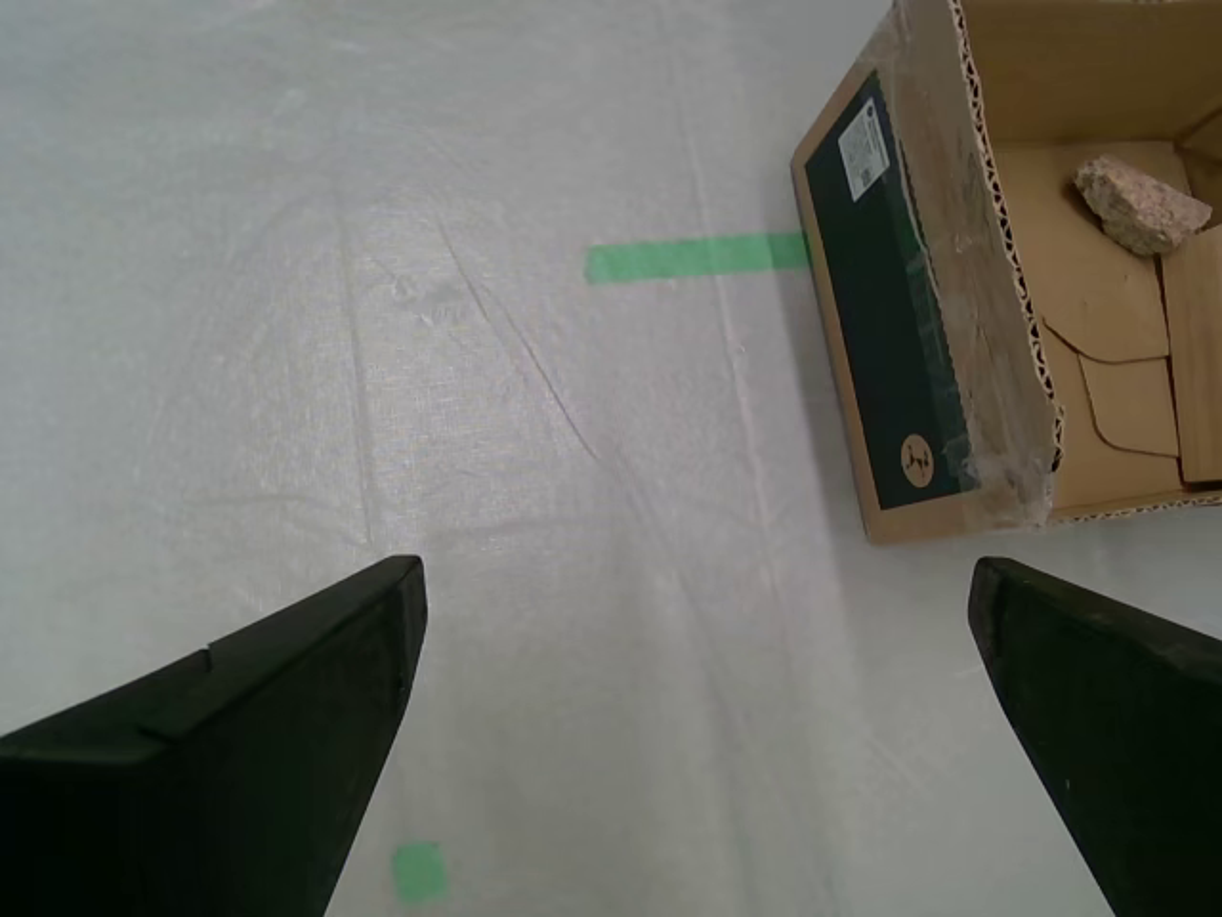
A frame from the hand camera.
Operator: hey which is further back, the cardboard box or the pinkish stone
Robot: Of the pair the cardboard box and the pinkish stone, the one farther out is the pinkish stone.
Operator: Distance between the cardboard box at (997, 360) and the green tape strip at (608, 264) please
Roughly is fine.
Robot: distance from the cardboard box at (997, 360) to the green tape strip at (608, 264) is roughly 0.19 m
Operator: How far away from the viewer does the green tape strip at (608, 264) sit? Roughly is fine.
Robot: The camera sees the green tape strip at (608, 264) at a depth of 0.35 m.
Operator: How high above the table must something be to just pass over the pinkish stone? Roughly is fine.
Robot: Measured up from the table, the highest point of the pinkish stone is at 0.04 m.
